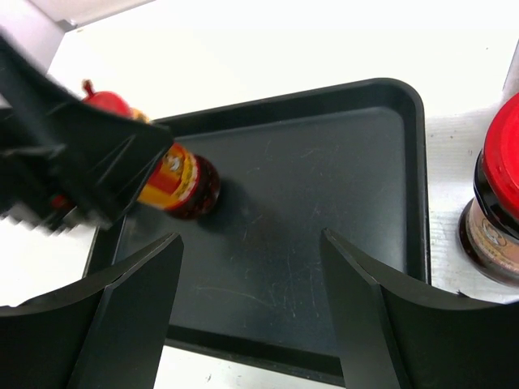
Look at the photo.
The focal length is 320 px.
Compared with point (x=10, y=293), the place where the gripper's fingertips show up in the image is higher.
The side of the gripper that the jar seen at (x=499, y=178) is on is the right.
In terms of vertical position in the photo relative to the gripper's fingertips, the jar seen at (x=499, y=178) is further up.
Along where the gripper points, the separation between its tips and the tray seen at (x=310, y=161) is 5.4 in.
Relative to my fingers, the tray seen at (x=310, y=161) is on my right.
